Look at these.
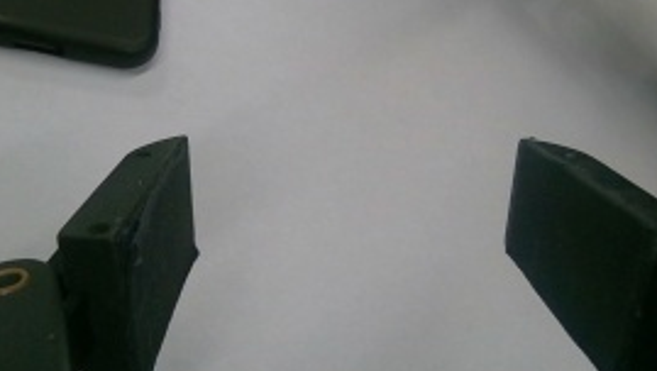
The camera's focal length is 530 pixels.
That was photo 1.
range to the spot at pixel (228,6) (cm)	22.1
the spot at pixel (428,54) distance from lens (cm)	27.1
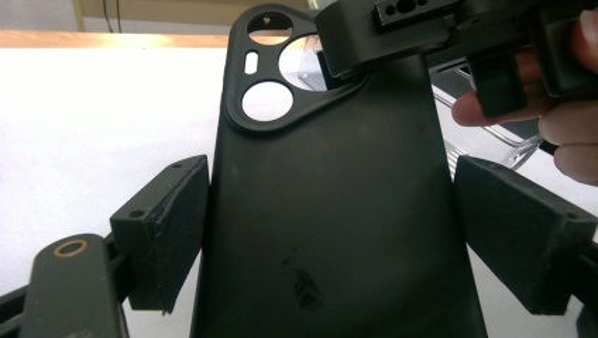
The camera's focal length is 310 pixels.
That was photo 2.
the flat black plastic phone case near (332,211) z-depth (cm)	8.6
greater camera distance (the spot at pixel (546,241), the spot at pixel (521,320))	spot at pixel (521,320)
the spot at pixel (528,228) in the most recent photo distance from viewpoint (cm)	6.6
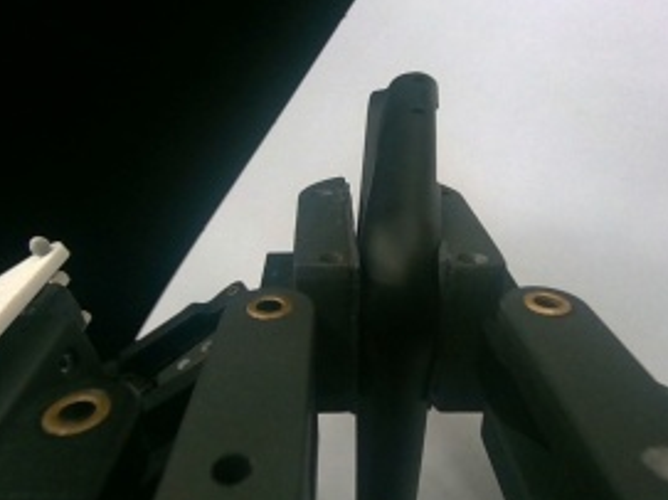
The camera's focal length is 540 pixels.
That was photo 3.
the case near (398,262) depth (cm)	8.2
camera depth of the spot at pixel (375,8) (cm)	48.4
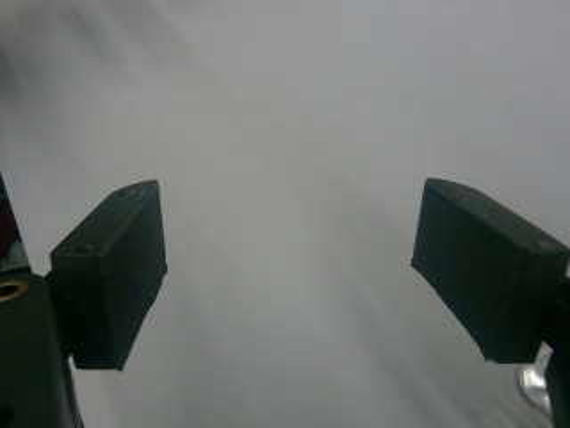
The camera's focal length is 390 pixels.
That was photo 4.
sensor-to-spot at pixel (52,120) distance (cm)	26.8
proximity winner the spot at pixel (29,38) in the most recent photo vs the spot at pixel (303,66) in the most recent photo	spot at pixel (303,66) in the most recent photo
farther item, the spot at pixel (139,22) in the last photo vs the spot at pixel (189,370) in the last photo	spot at pixel (139,22) in the last photo
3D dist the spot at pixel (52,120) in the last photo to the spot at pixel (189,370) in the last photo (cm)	21.0
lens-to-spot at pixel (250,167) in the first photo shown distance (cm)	19.0
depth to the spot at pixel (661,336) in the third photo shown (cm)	20.5
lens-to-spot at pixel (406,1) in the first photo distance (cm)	28.4
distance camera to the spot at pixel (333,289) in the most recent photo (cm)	16.9
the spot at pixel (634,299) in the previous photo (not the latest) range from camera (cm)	21.8
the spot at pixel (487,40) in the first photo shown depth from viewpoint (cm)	30.4
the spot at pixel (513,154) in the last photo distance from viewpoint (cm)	17.7
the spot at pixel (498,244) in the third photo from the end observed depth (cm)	7.4
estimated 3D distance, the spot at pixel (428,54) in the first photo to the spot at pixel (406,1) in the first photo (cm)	3.6
